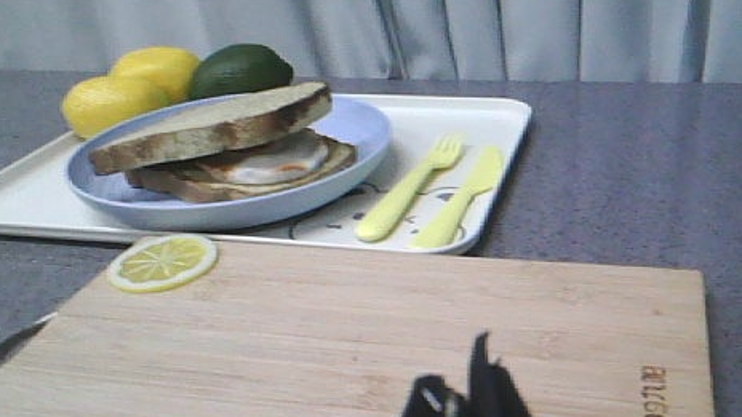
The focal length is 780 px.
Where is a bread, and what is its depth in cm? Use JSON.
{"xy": [253, 119], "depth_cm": 48.4}
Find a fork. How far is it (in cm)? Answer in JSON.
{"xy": [374, 227], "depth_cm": 47.8}
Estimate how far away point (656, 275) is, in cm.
39.7
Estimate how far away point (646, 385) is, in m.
0.325
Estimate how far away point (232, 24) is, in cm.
79.0
